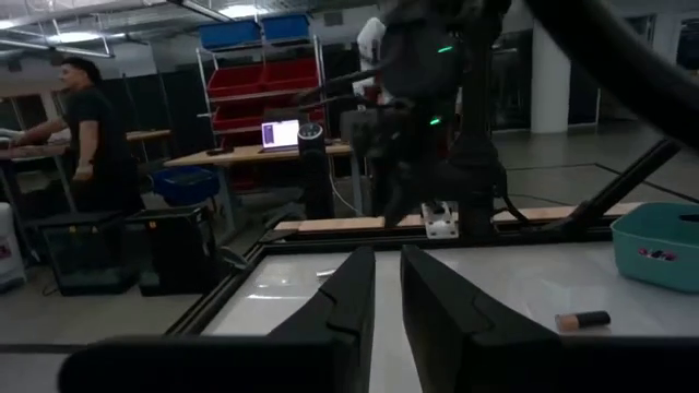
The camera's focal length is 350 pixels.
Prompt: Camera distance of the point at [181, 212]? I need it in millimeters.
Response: It's 2241 millimeters away.

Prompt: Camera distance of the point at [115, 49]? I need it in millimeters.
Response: It's 4366 millimeters away.

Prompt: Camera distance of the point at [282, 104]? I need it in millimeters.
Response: It's 3709 millimeters away.

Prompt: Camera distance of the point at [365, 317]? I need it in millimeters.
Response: It's 67 millimeters away.

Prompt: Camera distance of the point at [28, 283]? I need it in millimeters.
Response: It's 2653 millimeters away.

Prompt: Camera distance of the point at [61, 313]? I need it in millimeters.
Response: It's 2179 millimeters away.

